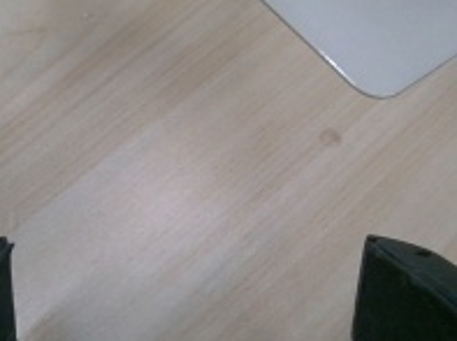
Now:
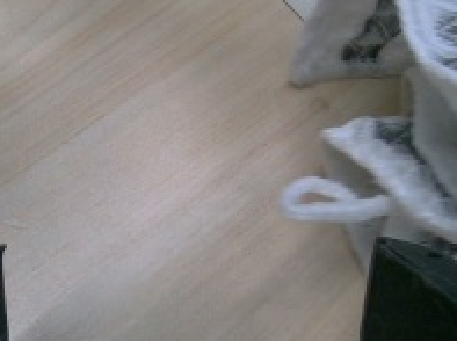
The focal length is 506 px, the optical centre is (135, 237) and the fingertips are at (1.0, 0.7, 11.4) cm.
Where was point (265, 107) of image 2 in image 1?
[271, 144]
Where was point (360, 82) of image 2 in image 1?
[373, 108]
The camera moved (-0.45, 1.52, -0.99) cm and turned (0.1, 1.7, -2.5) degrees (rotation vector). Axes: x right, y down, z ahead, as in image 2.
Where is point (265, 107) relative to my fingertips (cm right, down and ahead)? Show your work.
Same point in image 1: (271, 144)
Lens distortion: small
Corrected for the turn = (271, 144) rotated by (-0.1, -1.7, 2.5) degrees = (259, 151)
Parallax in y = 151 − 107 = 44 px
Pixels from centre = 151 − 237 = -86 px
Depth = (focal length × move down − pixels from centre × move ahead) / parallax = (506 × 1.52 − (-86) × (-0.99)) / 44 = (769.12 − 85.14) / 44 = 683.98 / 44 = 15.5 cm
Right of the camera = (x − centre x) × depth / focal length = (265 − 135) × 15.5 / 506 = 4.0 cm
Down from the camera = (y − centre y) × depth / focal length = (107 − 237) × 15.5 / 506 = -4.0 cm
Offset = (right, down, depth) − fingertips = (4.0, -4.0, 15.5) − (1.0, 0.7, 11.4) = (3.0, -4.7, 4.1) cm
Between the fingers? no
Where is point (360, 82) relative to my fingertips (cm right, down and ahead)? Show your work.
Same point in image 1: (373, 108)
Lens distortion: small
Corrected for the turn = (373, 108) rotated by (-0.1, -1.7, 2.5) degrees = (360, 121)
Parallax in y = 121 − 82 = 39 px
Pixels from centre = 121 − 237 = -116 px
Depth = (focal length × move down − pixels from centre × move ahead) / parallax = (506 × 1.52 − (-116) × (-0.99)) / 39 = (769.12 − 114.84) / 39 = 654.28 / 39 = 16.8 cm
Right of the camera = (x − centre x) × depth / focal length = (360 − 135) × 16.8 / 506 = 7.5 cm
Down from the camera = (y − centre y) × depth / focal length = (82 − 237) × 16.8 / 506 = -5.1 cm
Offset = (right, down, depth) − fingertips = (7.5, -5.1, 16.8) − (1.0, 0.7, 11.4) = (6.5, -5.8, 5.4) cm
Between the fingers? no
